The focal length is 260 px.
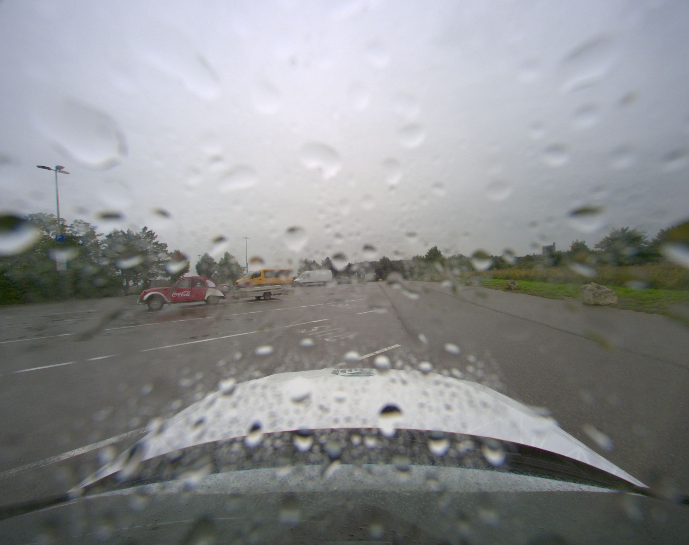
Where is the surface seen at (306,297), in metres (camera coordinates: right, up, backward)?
(-2.61, -1.62, -15.72)

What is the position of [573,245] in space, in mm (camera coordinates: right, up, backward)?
(55586, 6214, -63915)

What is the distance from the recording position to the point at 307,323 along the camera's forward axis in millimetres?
7662

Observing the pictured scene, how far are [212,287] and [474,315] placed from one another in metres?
12.3

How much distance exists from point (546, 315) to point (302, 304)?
31.6 ft

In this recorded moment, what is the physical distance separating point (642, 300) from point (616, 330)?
161 inches

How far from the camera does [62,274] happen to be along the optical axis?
20.5 m

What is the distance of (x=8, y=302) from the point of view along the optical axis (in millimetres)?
17024

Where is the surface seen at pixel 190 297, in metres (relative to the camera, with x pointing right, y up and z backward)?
(-7.87, -1.30, -12.78)

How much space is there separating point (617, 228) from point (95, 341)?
66970mm

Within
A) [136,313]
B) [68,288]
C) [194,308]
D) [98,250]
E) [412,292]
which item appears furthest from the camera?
[98,250]

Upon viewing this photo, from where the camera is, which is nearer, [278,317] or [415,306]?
[278,317]

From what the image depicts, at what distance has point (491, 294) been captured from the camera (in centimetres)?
1294

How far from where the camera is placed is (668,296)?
7.63m

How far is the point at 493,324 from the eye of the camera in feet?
21.4

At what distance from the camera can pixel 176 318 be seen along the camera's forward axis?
40.6ft

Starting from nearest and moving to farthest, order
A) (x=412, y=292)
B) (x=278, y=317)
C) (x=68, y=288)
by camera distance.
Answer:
(x=278, y=317), (x=412, y=292), (x=68, y=288)

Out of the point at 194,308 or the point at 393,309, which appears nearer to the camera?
the point at 393,309

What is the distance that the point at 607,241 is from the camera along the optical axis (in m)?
45.0

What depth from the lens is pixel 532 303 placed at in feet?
30.5

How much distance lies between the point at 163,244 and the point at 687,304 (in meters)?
61.8

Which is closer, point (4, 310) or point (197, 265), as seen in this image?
point (4, 310)

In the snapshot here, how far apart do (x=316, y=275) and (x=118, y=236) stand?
35.3m
